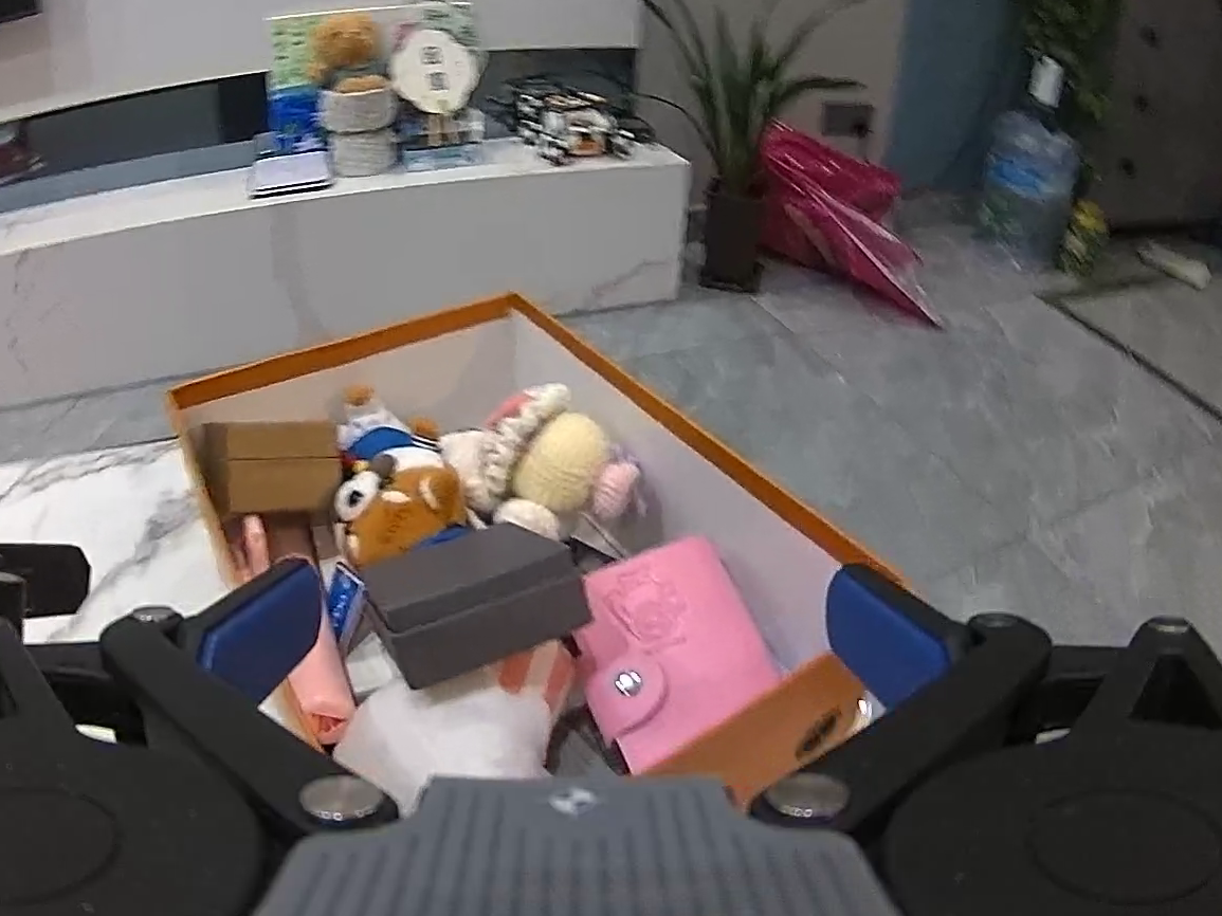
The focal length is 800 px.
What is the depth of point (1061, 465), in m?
1.155
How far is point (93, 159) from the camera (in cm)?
133.0
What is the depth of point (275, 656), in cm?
10.2
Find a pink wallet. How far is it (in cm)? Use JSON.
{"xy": [670, 644], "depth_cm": 37.1}
